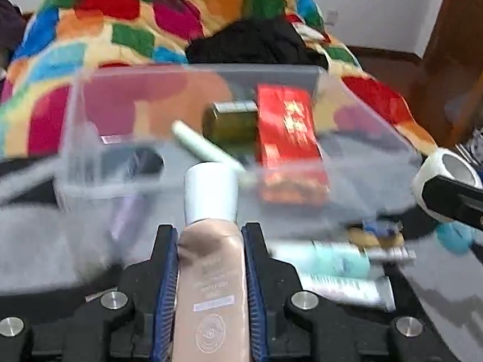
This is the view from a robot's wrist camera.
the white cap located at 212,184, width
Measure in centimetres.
2.0 cm
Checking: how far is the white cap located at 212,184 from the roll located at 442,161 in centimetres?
12.9 cm
